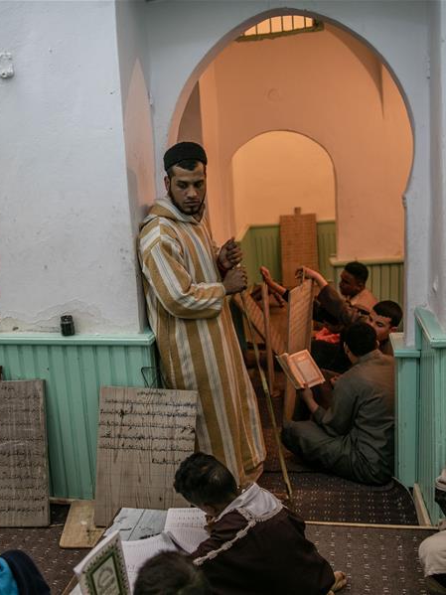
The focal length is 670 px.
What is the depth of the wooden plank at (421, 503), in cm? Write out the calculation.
Endpoints: (415, 483), (426, 527)
Real size ≈ 25.3 cm
Size in the image = √((426 - 415)² + (527 - 483)²) = 45 px
Depth = focal length × real size / size in the image = 670 × 25.3 / 45 = 376.7 cm
